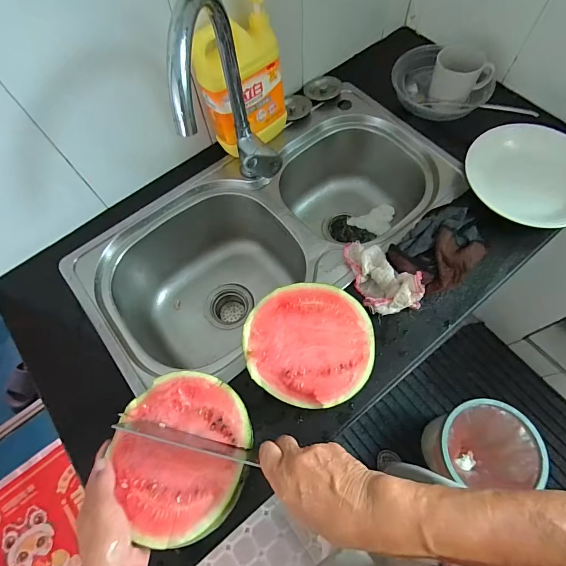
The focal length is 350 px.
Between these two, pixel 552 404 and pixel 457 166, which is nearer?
pixel 457 166

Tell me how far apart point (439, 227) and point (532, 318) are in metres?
0.834

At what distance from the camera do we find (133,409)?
1.513 feet

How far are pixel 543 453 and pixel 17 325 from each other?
1.219 m

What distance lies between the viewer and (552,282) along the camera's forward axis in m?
1.044

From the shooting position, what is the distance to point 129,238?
668 mm

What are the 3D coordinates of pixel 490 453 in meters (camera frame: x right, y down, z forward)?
(0.586, 0.481, 0.994)

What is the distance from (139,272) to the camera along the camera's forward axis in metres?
0.719

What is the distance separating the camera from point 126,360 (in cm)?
56.5

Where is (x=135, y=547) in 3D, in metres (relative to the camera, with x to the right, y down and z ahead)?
(-0.155, 0.278, 0.369)

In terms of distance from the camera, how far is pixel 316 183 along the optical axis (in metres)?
0.883

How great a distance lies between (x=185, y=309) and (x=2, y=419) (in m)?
1.012

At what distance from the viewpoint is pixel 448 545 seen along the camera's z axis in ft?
0.878

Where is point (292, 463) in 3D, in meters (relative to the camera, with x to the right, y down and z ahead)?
(0.009, 0.171, 0.333)

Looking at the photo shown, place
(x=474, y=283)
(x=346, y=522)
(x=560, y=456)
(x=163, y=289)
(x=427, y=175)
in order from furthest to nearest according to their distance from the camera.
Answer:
(x=560, y=456) → (x=163, y=289) → (x=427, y=175) → (x=474, y=283) → (x=346, y=522)

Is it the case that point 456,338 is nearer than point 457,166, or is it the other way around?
point 457,166

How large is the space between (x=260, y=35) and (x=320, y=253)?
1.212 ft

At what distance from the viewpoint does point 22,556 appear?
1.077m

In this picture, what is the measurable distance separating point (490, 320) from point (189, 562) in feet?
4.140

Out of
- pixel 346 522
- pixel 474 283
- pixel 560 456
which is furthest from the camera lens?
pixel 560 456

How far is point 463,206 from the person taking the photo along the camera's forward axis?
62.7cm

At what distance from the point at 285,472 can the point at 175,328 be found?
0.540 m

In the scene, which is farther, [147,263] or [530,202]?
[147,263]
